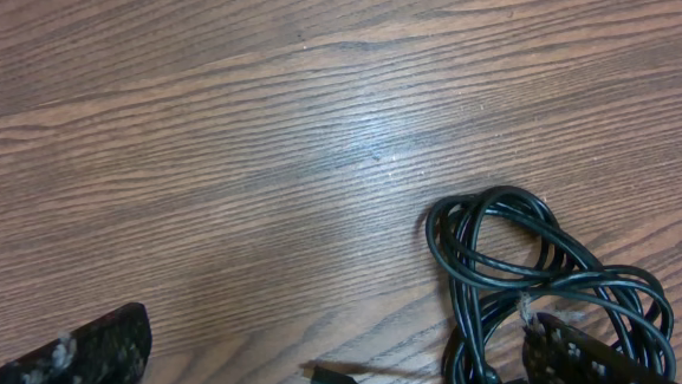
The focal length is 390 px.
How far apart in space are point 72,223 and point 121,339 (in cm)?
18.0

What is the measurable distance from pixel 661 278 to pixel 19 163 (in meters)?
0.398

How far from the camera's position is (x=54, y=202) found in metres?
0.225

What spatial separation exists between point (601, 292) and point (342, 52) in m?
0.196

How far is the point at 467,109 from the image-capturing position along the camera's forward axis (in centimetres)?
23.9

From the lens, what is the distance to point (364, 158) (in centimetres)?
23.4

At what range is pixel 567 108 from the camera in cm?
24.2

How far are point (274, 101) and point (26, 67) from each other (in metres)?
0.150

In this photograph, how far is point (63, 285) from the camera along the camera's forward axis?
22.3 centimetres

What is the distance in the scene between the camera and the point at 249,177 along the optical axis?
0.231 meters

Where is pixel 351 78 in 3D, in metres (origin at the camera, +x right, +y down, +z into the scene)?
(0.007, -0.070, 0.237)

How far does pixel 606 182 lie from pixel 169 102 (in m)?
0.276

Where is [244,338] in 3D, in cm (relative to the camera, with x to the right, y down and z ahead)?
(-5.7, 8.6, 22.5)

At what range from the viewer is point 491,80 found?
0.789ft

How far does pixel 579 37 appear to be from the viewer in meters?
0.245

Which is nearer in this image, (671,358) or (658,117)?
(671,358)

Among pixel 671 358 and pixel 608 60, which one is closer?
pixel 671 358

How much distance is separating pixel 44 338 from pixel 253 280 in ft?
0.407

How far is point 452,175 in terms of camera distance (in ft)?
0.774

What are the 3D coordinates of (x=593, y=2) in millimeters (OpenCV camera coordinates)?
(165, -123, 247)
